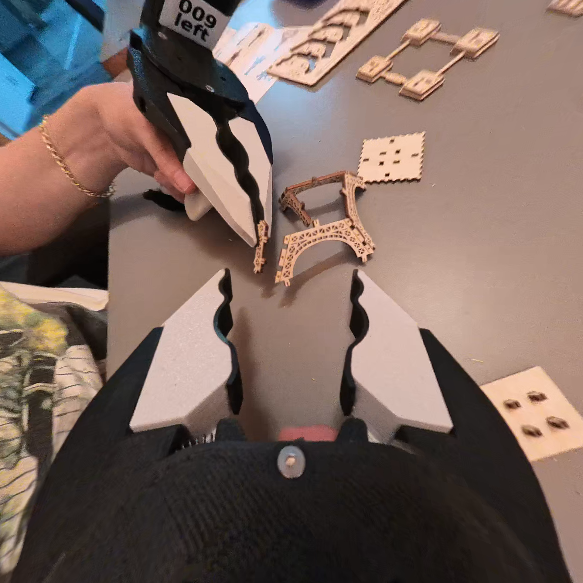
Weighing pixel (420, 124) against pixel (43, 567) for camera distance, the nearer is pixel (43, 567).
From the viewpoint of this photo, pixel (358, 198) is 19.1 cm away.
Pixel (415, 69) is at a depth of 22.8 cm.
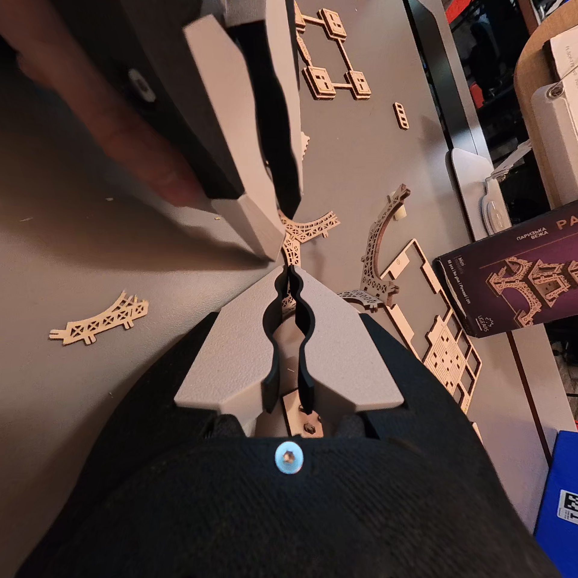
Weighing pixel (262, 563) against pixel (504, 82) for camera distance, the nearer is pixel (262, 563).
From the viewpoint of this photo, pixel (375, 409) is 6.3 cm away.
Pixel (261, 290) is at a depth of 10.8 cm.
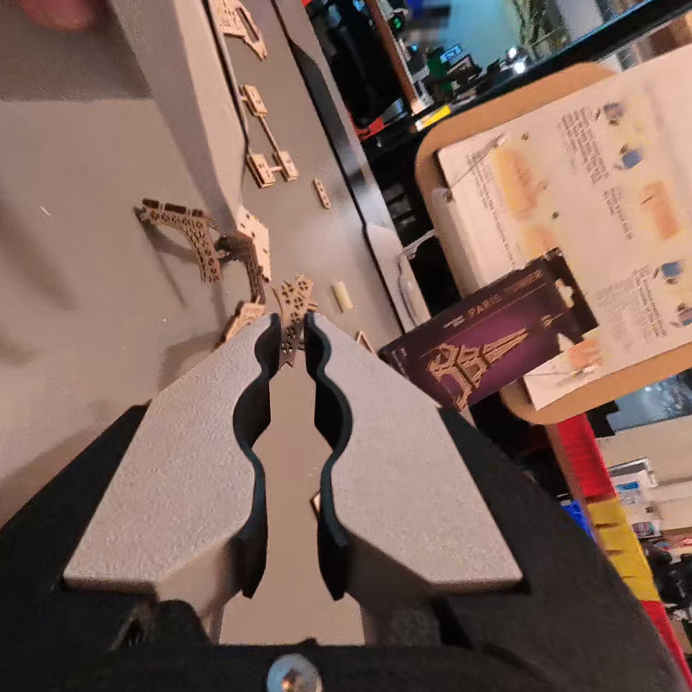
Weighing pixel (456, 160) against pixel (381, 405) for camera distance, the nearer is pixel (381, 405).
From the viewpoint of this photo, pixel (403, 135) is 173.4 cm away.
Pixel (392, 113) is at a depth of 264.5 cm.
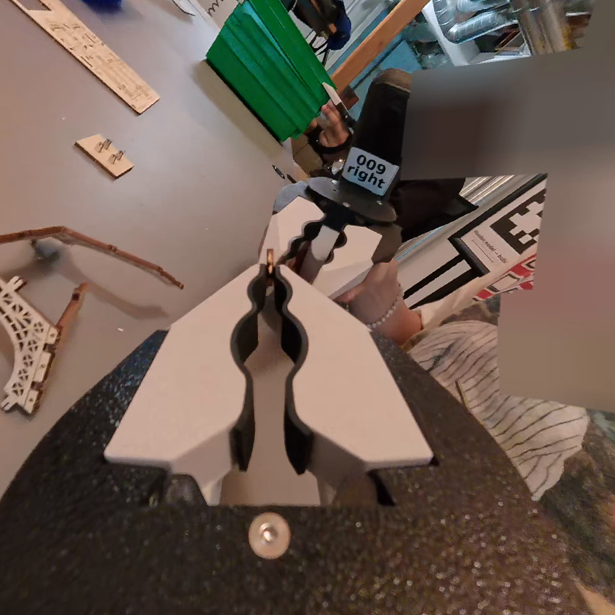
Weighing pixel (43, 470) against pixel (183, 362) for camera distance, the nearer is pixel (43, 470).
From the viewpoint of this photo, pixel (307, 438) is 7.0 cm away.
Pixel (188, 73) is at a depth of 55.3 cm.
